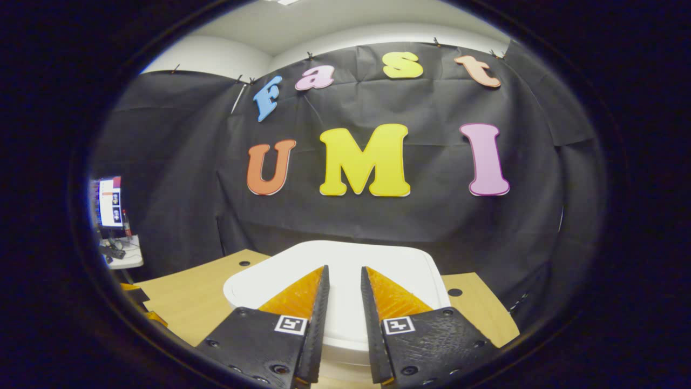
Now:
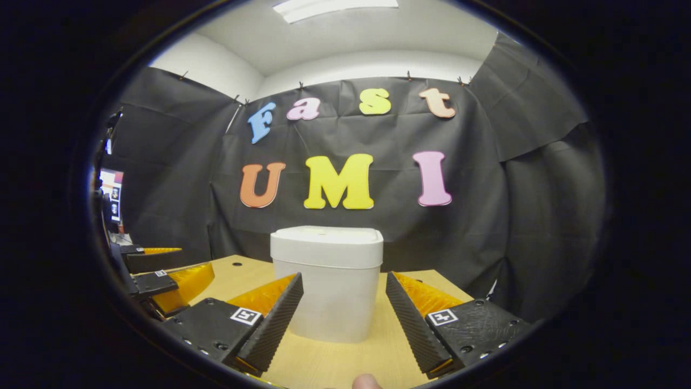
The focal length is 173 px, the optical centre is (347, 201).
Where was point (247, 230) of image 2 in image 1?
[256, 223]
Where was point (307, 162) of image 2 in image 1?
[323, 136]
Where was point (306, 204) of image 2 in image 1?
[323, 190]
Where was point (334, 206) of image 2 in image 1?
[359, 193]
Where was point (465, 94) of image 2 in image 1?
[504, 67]
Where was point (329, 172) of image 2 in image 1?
[350, 147]
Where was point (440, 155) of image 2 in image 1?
[494, 130]
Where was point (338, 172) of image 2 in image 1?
[362, 147]
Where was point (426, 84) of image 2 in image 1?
[459, 51]
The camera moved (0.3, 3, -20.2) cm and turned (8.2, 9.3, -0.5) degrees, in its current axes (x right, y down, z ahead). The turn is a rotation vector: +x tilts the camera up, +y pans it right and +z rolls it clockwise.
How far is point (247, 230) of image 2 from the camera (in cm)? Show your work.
In image 1: (256, 223)
Lens distortion: too large to triangulate
Depth ≈ 89.0 cm
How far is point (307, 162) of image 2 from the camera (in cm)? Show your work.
In image 1: (323, 136)
Lens distortion: too large to triangulate
Depth ≈ 87.5 cm
